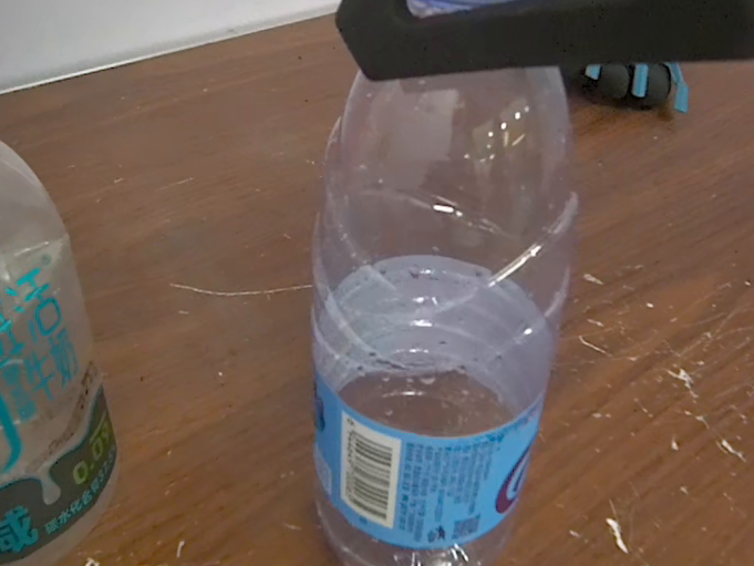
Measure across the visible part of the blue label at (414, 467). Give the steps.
Real size ≈ 6.1 cm
Opposite edges: (316, 457), (523, 479)
Size in pixels = √((523 - 316)² + (479 - 457)²) = 208 px
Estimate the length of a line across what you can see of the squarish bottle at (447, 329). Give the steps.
Real size ≈ 6.2 cm
Opposite edges: (313, 328), (557, 331)
Size in pixels = √((557 - 313)² + (331 - 328)²) = 244 px
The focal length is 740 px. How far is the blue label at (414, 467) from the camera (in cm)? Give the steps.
Depth = focal length × real size / size in pixels = 740 × 6.1 / 208 = 21.7 cm
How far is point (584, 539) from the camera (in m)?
0.267
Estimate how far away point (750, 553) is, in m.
0.265
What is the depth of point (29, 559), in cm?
24.4
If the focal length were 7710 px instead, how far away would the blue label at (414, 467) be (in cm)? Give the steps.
Depth = focal length × real size / size in pixels = 7710 × 6.1 / 208 = 226.1 cm
